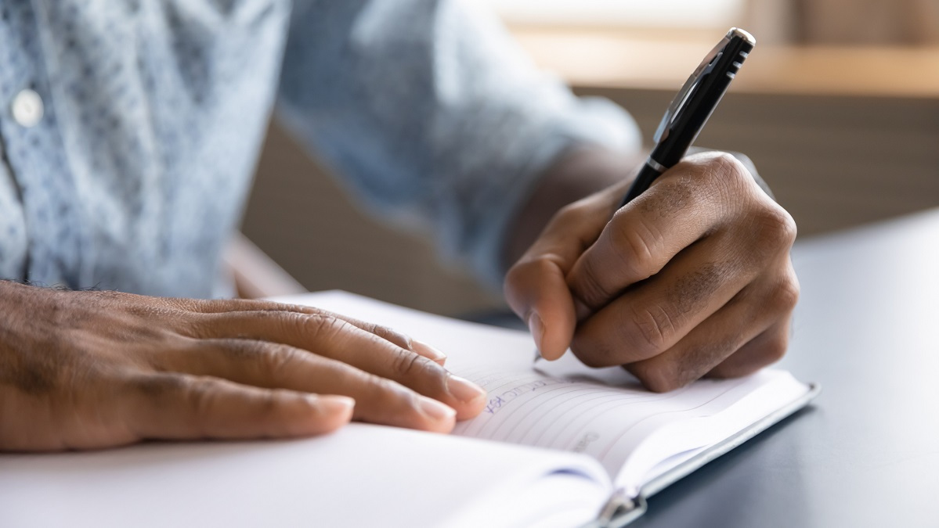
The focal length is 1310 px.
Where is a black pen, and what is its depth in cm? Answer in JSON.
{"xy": [693, 108], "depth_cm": 47.5}
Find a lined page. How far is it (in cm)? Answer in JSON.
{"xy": [575, 393], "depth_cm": 44.5}
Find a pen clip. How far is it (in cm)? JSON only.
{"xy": [689, 88], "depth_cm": 47.7}
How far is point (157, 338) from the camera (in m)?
0.431
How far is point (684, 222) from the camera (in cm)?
44.9
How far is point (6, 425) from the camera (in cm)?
40.7
